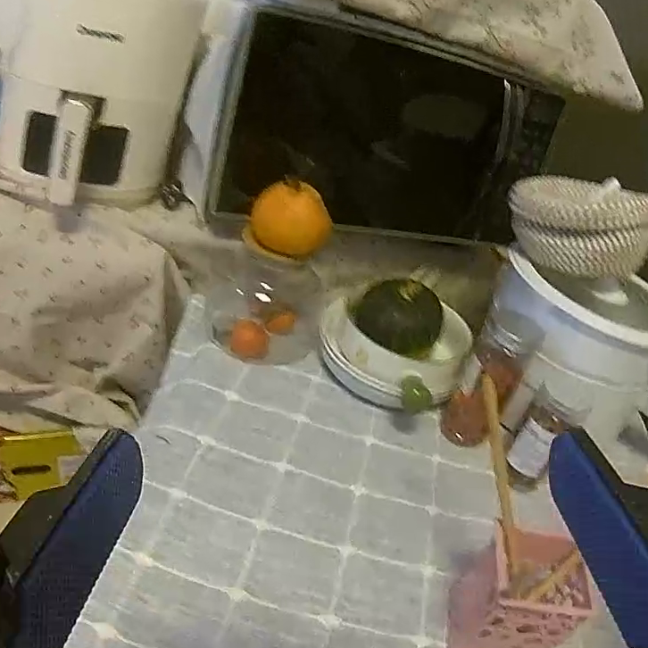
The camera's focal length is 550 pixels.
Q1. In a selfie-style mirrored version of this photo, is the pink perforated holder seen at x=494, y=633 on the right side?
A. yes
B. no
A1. B

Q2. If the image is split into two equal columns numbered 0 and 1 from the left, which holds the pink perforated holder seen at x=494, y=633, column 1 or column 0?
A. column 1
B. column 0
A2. A

